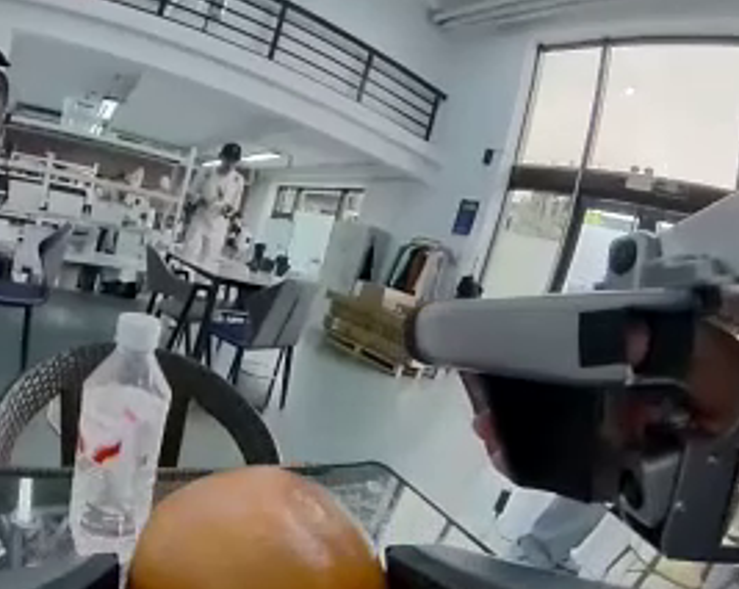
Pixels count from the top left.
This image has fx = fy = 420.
The spot at pixel (316,521) lies at roughly 0.10 metres from the camera.
Seen from the camera, the spot at pixel (430,286) lies at a depth of 5.15 metres.
The segment joining the spot at pixel (322,341) and the spot at pixel (316,521) has a length of 4.58 metres.
From the look of it, the spot at pixel (477,175) is 5.32 metres from the camera.
In camera coordinates, the spot at pixel (222,537) has a depth of 0.08 metres.
Of the spot at pixel (496,109) and the spot at pixel (20,45), the one in front from the camera's view is the spot at pixel (20,45).
The spot at pixel (322,341) is at a depth of 4.62 metres.
